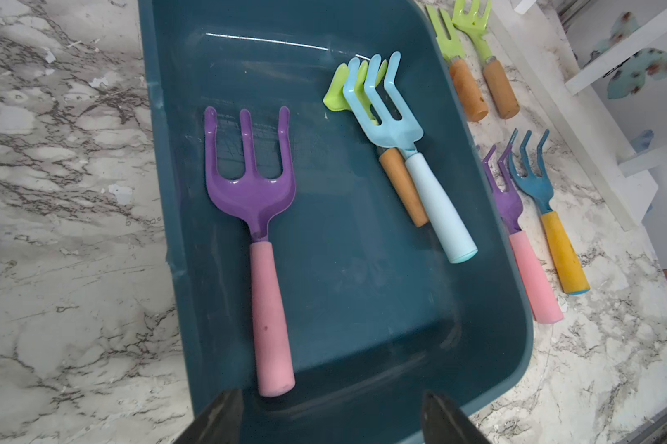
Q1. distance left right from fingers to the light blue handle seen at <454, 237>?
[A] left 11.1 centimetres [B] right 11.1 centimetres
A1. B

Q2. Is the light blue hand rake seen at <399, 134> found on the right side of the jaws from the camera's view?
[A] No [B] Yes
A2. B

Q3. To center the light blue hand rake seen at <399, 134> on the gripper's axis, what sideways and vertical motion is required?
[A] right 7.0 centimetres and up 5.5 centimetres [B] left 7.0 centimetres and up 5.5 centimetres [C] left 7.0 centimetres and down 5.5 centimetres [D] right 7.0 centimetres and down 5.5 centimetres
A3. A

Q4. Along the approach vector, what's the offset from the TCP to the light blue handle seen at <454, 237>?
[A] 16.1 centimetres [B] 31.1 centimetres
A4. A

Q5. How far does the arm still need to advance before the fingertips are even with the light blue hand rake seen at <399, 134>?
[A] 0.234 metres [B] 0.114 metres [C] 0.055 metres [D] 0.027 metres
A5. A

